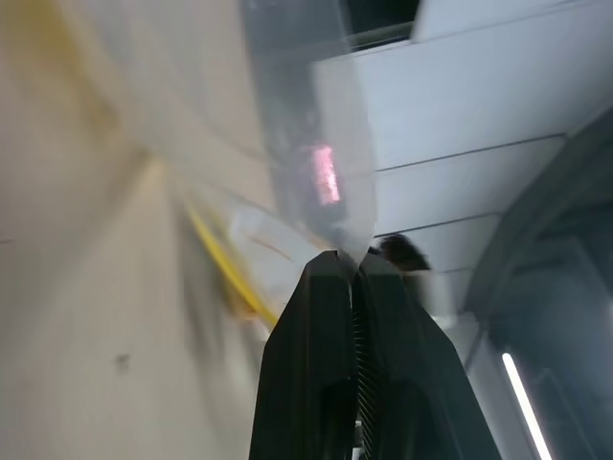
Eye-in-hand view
**What's the depth to the point at (197, 348)? Report lengths in centimetres. Digits only.**
25.7

**The point at (446, 344) is how far from the camera? Report lengths in centimetres. Digits only.**
6.6

**Tell me how far it is between the point at (203, 336) and the point at (321, 318). Report lengths in centimetres. Digits only.**
22.3

**What is the distance between the camera and the point at (397, 302)? Report lengths in centimetres. Digits only.**
7.1

**Now find how far the point at (446, 344) is from the point at (377, 310). Report lengths in centimetres. Digits only.**
1.3

**Where along the depth axis is the point at (377, 310), counting from the camera? Report lengths in centimetres. Digits only.**
6.9

**Ranking the point at (367, 313) and the point at (203, 336) by distance from the camera, which comes out farther?**
point at (203, 336)

**depth of the point at (321, 318)
Report lengths in centimetres. Digits only.**
6.8

